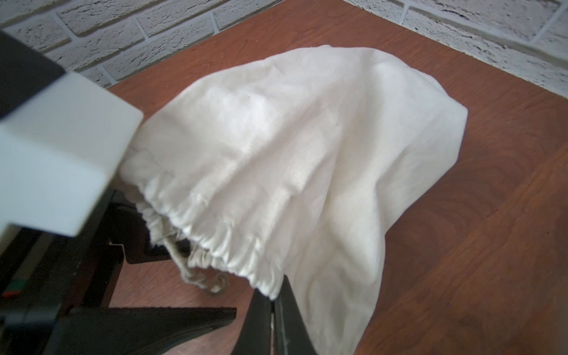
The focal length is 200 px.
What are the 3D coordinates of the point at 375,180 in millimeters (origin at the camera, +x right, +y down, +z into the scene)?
(87, 4, 171)

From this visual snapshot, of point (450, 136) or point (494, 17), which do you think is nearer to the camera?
point (450, 136)

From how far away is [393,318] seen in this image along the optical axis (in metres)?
0.16

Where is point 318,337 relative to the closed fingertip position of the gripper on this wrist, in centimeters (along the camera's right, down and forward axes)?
(3.2, 6.2, 5.2)

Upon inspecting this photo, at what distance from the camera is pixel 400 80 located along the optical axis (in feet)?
0.58

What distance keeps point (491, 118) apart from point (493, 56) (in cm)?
12.1

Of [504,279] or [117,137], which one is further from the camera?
[504,279]

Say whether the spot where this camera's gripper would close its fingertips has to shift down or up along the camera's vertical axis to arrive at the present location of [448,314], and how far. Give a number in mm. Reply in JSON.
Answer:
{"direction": "down", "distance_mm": 53}

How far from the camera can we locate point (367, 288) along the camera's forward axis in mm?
159

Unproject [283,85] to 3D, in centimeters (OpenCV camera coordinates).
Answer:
(0.6, -5.1, 12.1)

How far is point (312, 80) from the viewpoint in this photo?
0.431 feet

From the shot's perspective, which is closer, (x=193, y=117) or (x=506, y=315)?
(x=193, y=117)

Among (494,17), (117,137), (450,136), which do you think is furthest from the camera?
(494,17)

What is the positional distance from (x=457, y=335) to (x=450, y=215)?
0.308ft

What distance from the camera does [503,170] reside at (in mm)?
209

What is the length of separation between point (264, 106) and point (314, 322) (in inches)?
5.91

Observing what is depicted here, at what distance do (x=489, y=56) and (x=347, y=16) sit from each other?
0.25 meters

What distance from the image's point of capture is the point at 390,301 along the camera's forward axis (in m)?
0.17

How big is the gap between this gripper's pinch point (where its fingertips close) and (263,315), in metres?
0.03

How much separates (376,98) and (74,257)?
214 millimetres

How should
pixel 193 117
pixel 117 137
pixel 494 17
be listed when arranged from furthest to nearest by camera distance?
pixel 494 17 → pixel 193 117 → pixel 117 137

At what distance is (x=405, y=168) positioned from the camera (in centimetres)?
18.4

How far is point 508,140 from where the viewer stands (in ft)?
0.74

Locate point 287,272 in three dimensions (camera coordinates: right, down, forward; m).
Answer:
(0.009, 0.060, 0.132)

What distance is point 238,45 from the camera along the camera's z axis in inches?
16.12

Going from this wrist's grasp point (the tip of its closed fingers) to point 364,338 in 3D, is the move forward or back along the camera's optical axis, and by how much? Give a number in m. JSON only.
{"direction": "forward", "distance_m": 0.063}

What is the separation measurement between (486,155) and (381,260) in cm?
17.9
